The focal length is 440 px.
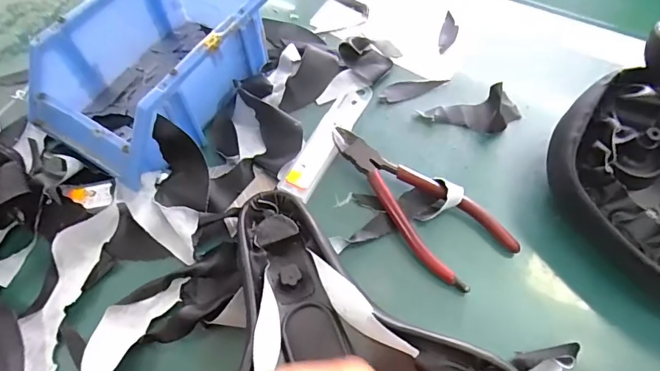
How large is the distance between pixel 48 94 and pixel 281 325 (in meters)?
0.260

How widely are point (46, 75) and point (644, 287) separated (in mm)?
454

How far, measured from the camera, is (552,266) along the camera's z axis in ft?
1.020

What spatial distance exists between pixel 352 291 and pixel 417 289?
77 millimetres

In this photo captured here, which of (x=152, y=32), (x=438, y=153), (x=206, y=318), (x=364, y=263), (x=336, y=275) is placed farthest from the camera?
(x=152, y=32)

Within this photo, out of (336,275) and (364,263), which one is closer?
(336,275)

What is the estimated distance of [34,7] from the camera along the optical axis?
46.9 centimetres

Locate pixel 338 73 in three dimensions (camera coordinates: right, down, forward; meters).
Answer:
(0.008, -0.102, 0.399)

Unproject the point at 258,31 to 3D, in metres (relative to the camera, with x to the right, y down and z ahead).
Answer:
(-0.058, -0.125, 0.355)

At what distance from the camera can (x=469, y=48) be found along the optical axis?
16.34 inches

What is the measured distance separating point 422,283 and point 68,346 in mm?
241

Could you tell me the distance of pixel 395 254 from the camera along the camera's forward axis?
319mm

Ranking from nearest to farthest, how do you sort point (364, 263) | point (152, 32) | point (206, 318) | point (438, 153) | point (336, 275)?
point (336, 275) < point (206, 318) < point (364, 263) < point (438, 153) < point (152, 32)

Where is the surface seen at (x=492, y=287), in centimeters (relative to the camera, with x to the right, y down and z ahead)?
(11.3, 7.1, 30.5)

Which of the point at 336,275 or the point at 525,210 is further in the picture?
the point at 525,210

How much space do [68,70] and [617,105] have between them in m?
0.419

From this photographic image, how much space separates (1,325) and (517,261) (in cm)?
35.2

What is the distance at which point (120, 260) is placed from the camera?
0.317m

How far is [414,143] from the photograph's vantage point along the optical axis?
1.193 ft

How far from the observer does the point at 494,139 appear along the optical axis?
0.368 meters

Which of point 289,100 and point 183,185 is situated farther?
point 289,100

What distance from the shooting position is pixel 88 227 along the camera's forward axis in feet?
1.004

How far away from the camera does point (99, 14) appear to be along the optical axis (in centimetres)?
35.4
